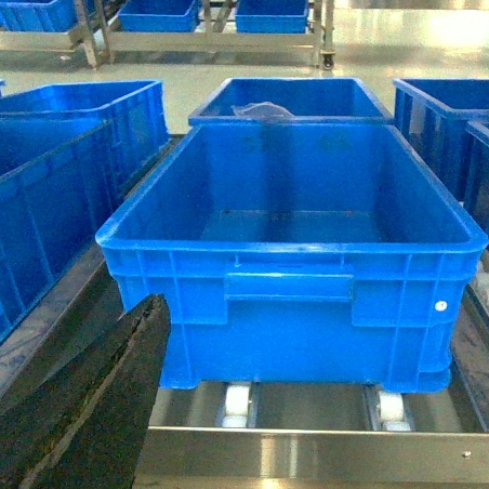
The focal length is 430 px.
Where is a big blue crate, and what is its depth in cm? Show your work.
Pixel: (312, 256)
Opposite edges: (105, 253), (477, 259)
Size in the image = √((477 − 105)² + (259 − 253)²) = 372 px
Real size ≈ 29.9 cm
Depth = focal length × real size / size in the image = 430 × 29.9 / 372 = 34.6 cm
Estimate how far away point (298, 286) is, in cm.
34.1
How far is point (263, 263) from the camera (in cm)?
34.8
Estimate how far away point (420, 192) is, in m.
0.509
